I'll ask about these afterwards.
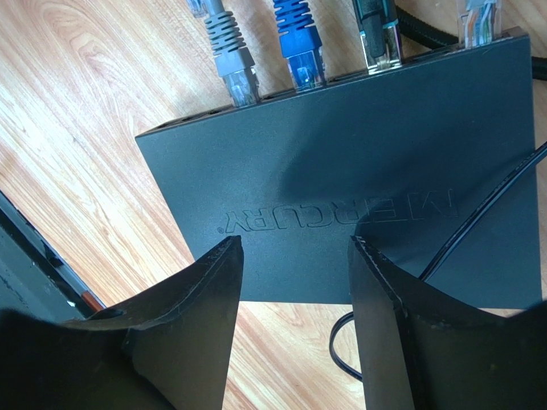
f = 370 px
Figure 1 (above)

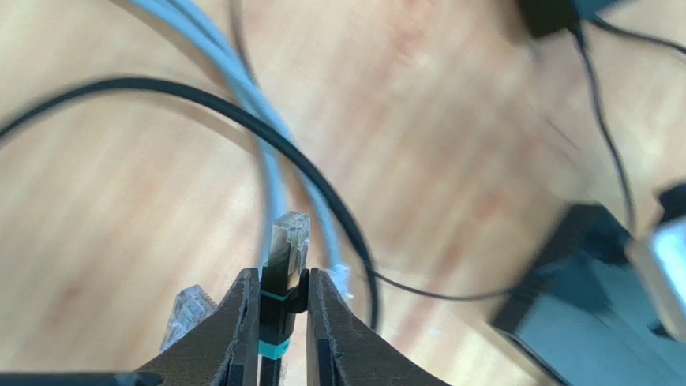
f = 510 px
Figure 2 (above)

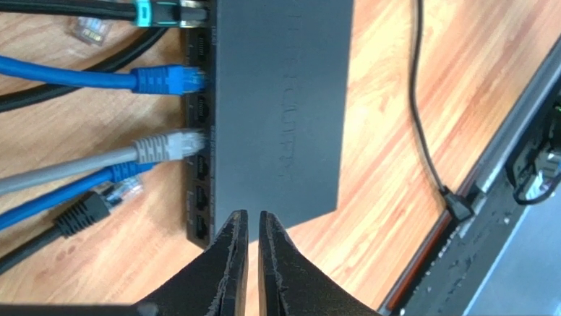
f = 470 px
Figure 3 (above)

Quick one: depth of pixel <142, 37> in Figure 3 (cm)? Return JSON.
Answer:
{"answer_cm": 20.9}
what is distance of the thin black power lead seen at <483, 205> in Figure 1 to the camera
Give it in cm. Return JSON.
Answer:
{"answer_cm": 11.7}
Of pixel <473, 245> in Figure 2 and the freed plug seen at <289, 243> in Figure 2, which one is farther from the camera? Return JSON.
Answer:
{"answer": "pixel <473, 245> in Figure 2"}
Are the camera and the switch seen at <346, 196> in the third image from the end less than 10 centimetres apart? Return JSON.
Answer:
{"answer": false}
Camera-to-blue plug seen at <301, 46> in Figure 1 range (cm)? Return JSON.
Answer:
{"answer_cm": 12.8}
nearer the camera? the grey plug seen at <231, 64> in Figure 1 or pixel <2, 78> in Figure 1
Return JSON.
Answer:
{"answer": "grey plug seen at <231, 64> in Figure 1"}
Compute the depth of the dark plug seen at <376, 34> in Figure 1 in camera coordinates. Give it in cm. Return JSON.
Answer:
{"answer_cm": 11.4}
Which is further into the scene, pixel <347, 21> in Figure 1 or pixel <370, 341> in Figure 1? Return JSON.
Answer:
{"answer": "pixel <347, 21> in Figure 1"}
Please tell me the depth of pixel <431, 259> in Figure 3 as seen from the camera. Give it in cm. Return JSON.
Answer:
{"answer_cm": 47.3}
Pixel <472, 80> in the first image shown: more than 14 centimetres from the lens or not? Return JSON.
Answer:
{"answer": false}
